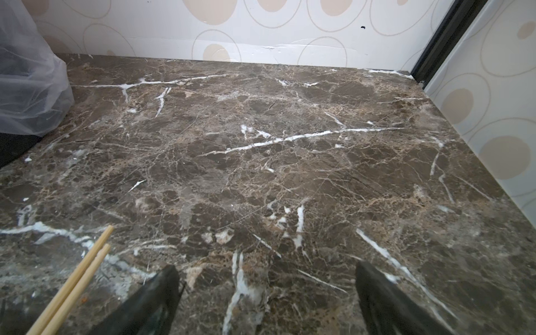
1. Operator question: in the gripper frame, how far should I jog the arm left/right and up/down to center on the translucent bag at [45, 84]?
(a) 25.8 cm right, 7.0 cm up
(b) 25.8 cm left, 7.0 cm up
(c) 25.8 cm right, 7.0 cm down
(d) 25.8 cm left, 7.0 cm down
(b)
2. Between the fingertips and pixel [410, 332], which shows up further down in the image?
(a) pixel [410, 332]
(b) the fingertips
(a)
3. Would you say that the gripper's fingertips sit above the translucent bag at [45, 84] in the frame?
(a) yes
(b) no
(b)
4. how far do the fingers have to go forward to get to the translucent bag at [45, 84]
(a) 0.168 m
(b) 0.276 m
(a)
